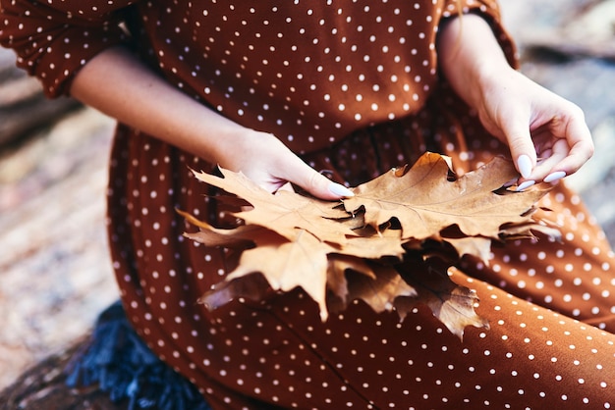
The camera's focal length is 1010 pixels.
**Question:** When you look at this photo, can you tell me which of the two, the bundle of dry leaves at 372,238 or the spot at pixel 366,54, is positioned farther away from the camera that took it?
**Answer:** spot at pixel 366,54

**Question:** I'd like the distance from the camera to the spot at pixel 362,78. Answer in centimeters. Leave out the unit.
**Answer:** 109.8

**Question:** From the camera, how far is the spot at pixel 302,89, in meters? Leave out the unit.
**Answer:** 1.086

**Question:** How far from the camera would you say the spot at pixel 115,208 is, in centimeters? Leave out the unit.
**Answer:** 125.7

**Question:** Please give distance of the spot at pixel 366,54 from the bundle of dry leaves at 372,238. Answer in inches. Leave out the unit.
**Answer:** 10.9

